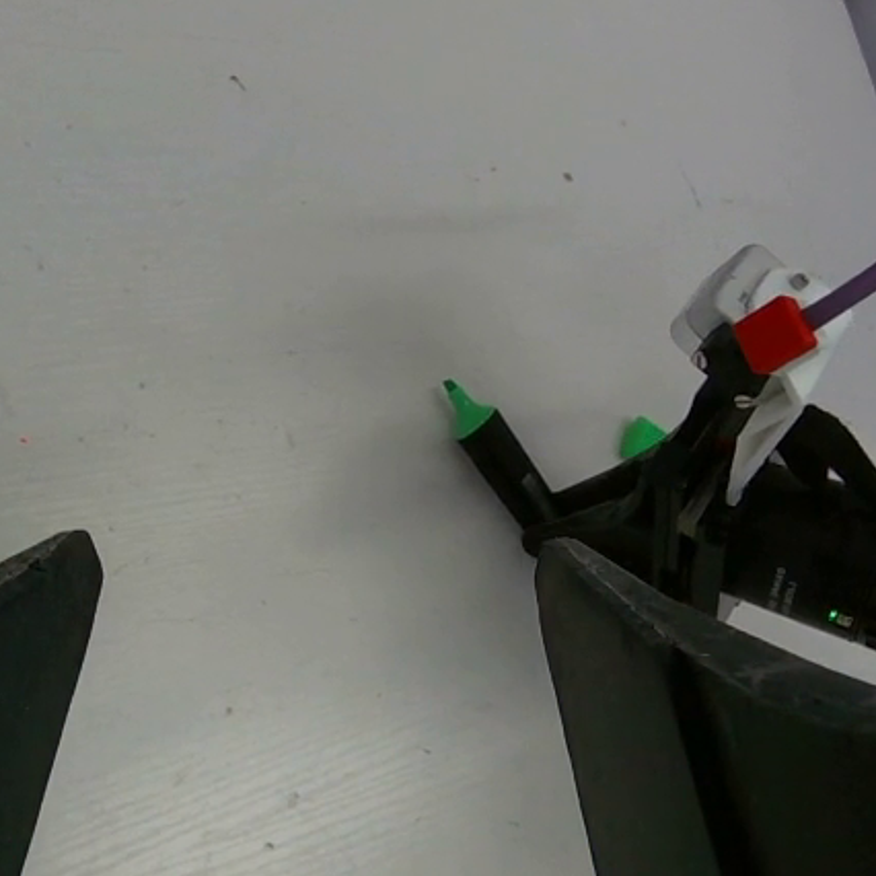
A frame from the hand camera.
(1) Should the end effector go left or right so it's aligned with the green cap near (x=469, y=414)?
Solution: right
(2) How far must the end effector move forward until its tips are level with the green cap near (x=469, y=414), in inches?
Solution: 7
